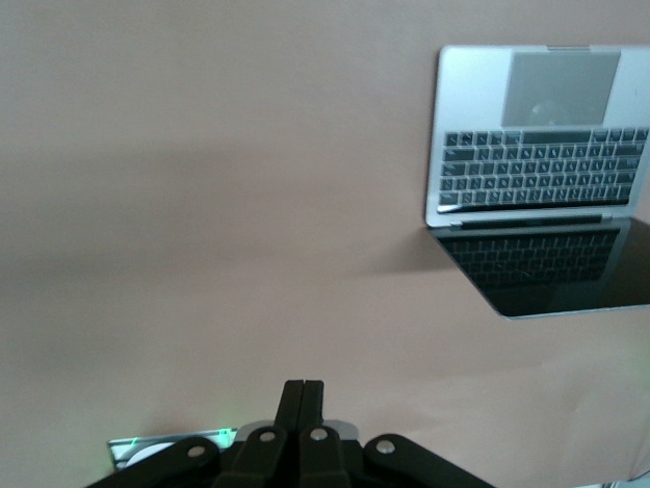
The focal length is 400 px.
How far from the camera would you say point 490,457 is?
728 millimetres

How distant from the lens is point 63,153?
44.5cm

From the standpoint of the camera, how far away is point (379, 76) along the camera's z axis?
45.0 centimetres

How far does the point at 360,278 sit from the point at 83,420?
1.509ft

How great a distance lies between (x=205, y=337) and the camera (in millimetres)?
557

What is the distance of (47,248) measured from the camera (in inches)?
19.03

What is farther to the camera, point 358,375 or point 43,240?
point 358,375

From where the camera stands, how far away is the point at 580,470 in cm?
77.7

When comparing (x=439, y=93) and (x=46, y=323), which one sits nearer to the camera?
(x=439, y=93)

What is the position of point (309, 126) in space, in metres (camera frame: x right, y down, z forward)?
(-0.018, -0.134, 0.463)

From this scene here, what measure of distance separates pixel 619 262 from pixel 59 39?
0.627 m

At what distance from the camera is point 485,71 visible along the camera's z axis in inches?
17.94

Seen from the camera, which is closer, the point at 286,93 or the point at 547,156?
the point at 286,93

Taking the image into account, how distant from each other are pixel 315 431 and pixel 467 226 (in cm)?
46.2

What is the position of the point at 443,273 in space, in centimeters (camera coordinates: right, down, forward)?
(16.6, 4.1, 56.2)

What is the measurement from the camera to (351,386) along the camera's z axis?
62.3 cm

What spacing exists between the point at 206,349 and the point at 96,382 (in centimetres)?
16.4

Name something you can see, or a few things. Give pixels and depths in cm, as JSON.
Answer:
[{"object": "whole laptop", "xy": [540, 174], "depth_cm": 51.4}]
